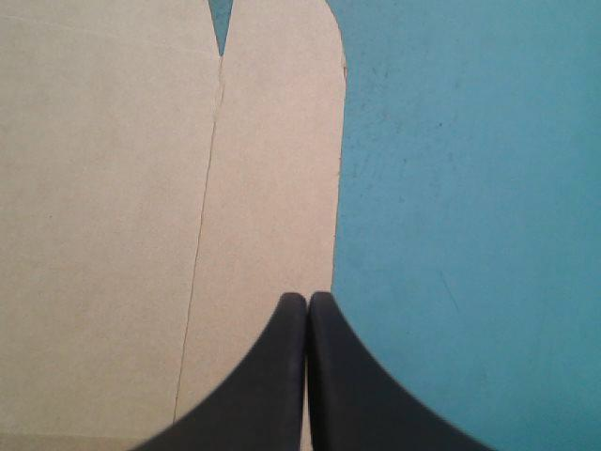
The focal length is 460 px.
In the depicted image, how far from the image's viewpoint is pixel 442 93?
387 mm

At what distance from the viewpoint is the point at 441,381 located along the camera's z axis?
1.117 feet

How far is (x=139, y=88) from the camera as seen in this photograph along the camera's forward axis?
352 mm

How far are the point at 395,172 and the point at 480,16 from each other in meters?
0.164

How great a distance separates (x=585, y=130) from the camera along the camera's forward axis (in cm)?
40.0

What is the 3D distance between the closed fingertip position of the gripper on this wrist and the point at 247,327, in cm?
21.6

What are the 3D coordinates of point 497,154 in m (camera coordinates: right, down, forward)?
(0.162, -0.040, 0.383)

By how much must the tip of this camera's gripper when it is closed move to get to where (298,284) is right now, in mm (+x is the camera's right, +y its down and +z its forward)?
(-3, 27, 217)

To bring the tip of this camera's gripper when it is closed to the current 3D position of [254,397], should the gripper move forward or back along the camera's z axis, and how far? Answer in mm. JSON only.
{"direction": "back", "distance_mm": 49}

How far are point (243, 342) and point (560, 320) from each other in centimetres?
24.4

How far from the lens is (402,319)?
34.5cm

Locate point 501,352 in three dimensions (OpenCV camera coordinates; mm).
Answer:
(152, 112, 352)

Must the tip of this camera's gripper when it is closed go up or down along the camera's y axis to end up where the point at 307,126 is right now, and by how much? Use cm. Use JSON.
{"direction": "up", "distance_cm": 9.3}

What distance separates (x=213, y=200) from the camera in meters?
0.343

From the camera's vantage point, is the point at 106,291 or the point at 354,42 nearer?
the point at 106,291

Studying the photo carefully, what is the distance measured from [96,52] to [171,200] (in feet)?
0.416

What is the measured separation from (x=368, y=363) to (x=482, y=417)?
30.7cm

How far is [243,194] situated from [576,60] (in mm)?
316

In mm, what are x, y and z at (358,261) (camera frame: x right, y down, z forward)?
(44, 44, 349)

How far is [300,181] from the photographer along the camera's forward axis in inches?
13.98

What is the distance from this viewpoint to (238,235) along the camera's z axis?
0.340 m

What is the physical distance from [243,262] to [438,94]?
211 millimetres

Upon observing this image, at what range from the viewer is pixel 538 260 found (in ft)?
1.215
